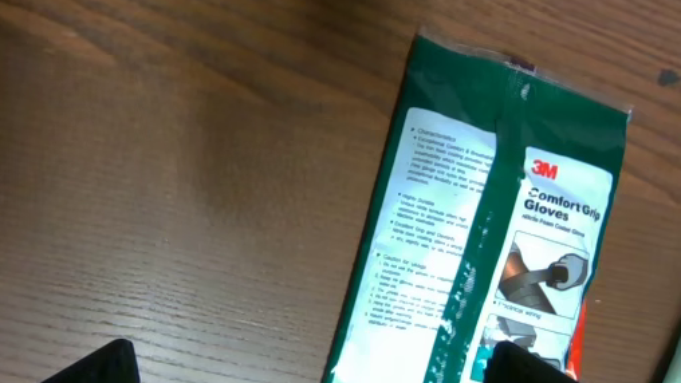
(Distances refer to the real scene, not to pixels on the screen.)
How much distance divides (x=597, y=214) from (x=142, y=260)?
0.249 metres

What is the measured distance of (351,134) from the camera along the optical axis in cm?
23.7

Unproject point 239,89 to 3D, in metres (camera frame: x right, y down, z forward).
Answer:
(-0.052, -0.053, 0.223)

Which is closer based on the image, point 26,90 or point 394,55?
point 26,90

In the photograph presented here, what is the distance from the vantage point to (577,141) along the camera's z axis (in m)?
0.256

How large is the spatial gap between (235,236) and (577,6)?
0.241 m

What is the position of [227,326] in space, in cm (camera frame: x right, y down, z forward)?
(-6.0, 7.1, 22.1)

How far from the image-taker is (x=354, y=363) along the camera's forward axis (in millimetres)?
230

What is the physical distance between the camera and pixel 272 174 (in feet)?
0.745

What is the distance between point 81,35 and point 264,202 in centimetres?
12.1

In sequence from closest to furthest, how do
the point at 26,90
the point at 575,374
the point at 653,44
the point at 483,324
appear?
the point at 26,90, the point at 483,324, the point at 575,374, the point at 653,44

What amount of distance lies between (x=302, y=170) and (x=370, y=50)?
0.075 meters

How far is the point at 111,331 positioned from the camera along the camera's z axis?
20.8 centimetres

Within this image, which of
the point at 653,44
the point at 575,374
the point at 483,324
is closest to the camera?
the point at 483,324

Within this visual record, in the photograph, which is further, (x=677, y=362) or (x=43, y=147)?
(x=677, y=362)

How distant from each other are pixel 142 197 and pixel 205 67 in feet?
0.239

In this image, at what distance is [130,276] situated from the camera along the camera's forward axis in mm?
210

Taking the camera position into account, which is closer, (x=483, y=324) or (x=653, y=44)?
(x=483, y=324)

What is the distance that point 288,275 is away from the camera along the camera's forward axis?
229mm

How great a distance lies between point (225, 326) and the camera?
22.1cm

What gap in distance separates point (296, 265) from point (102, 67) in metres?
0.139

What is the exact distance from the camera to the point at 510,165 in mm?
242

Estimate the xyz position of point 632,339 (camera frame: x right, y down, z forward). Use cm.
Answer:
(18.4, 9.4, 28.3)
